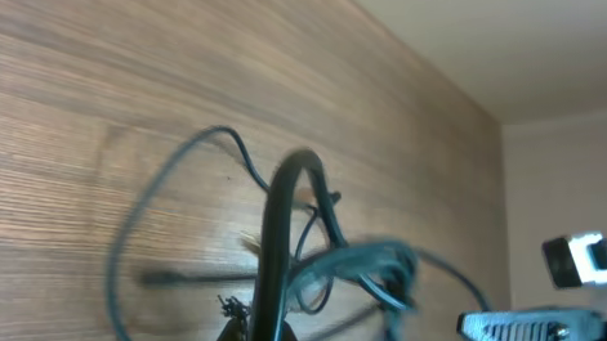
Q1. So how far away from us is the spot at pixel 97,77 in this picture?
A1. about 31.4 cm

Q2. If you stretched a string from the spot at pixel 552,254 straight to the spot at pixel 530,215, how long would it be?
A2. about 68.8 cm

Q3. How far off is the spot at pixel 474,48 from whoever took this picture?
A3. about 74.1 cm

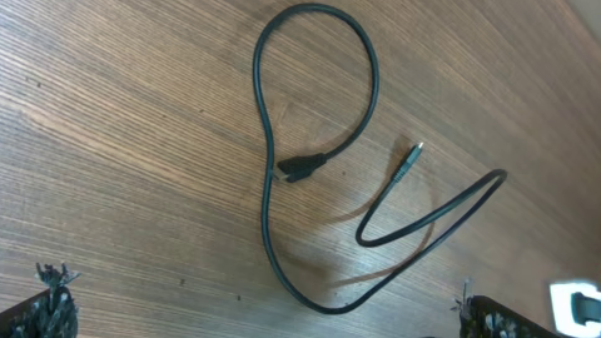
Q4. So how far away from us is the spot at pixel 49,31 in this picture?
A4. about 24.1 cm

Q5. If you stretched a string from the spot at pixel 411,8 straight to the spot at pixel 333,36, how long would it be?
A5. about 9.4 cm

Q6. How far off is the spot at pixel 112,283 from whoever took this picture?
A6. about 27.8 cm

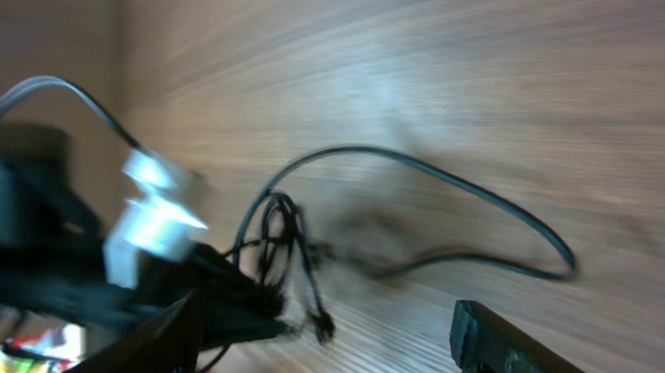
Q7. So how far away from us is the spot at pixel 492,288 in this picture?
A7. about 26.0 cm

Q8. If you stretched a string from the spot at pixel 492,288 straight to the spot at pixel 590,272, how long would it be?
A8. about 6.3 cm

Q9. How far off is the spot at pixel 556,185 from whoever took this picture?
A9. about 23.0 cm

